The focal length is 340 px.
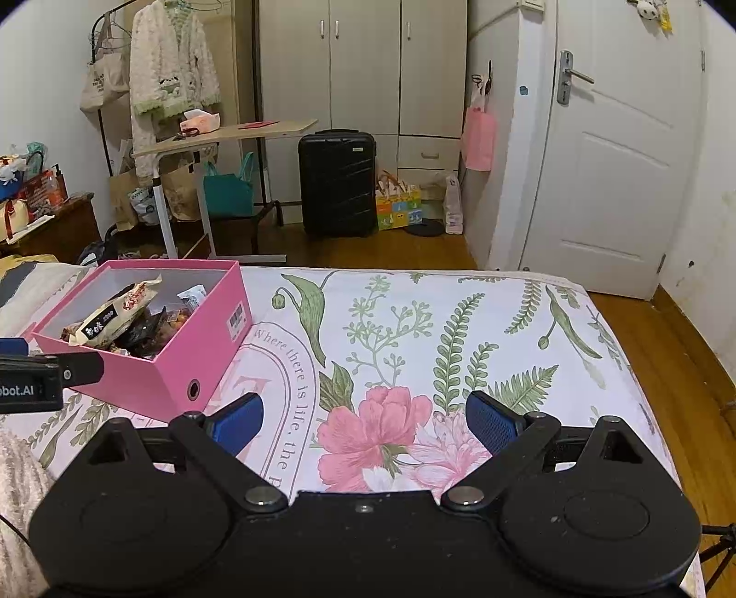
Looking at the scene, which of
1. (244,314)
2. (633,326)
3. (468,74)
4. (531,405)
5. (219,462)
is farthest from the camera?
(468,74)

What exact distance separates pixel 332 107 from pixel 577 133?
117.8 cm

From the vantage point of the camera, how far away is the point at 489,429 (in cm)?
11.2

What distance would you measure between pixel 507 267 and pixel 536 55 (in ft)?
3.003

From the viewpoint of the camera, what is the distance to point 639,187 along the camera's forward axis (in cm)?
104.7

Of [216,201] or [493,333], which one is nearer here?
[493,333]

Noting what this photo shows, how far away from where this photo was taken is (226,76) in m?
1.397

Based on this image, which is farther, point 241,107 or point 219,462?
point 241,107

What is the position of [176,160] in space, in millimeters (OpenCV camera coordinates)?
(-958, -814, 1440)

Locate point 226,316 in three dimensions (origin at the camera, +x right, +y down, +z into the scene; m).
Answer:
(-0.179, -0.003, 0.425)

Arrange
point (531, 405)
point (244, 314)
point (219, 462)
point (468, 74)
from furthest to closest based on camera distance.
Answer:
point (468, 74), point (244, 314), point (531, 405), point (219, 462)

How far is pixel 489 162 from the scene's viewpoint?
1285mm

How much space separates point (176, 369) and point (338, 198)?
145.8 cm

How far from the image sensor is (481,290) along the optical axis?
57.2 cm

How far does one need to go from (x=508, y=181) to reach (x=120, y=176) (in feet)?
6.368

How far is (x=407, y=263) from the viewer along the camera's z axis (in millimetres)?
1573

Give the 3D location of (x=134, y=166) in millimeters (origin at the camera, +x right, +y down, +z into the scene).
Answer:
(-1333, -886, 1522)

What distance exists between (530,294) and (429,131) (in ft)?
4.729

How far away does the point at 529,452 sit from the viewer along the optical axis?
0.227 feet

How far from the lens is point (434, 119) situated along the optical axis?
158.6 cm

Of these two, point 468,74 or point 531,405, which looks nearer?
point 531,405

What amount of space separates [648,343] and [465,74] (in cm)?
163.2

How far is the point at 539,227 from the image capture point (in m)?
1.263
